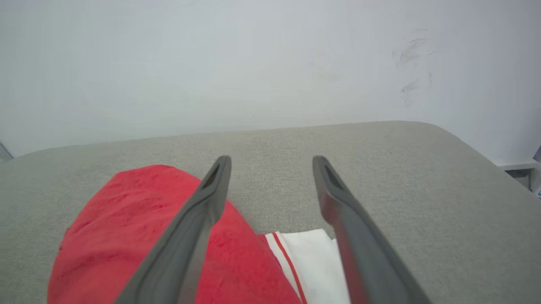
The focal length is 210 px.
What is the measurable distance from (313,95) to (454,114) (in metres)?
0.420

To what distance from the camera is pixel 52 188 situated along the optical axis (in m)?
0.339

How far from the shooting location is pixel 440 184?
10.50 inches

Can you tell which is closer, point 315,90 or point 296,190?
point 296,190

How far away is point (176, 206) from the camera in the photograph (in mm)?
223

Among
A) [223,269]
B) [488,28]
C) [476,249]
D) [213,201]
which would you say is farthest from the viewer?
[488,28]

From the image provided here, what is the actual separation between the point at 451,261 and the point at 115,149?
58.9 centimetres

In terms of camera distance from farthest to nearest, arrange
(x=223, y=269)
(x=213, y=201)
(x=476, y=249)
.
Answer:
(x=476, y=249)
(x=223, y=269)
(x=213, y=201)

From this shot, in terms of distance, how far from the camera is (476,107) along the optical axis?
57.0 cm

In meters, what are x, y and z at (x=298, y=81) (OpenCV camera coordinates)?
(0.077, -0.186, 0.558)

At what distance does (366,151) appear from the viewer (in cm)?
34.4

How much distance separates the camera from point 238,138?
426 millimetres

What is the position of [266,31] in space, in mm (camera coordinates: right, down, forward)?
(-9, -290, 500)

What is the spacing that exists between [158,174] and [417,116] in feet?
2.212

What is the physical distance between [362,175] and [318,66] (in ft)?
1.157

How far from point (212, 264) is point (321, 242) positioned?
10.9 cm

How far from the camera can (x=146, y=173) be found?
284mm

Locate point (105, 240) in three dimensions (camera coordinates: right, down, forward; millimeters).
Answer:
(-147, 82, 178)

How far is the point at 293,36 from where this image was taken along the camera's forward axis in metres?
0.504

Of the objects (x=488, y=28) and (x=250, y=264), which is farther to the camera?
(x=488, y=28)

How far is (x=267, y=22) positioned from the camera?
0.491 meters

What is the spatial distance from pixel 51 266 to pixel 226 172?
282 mm
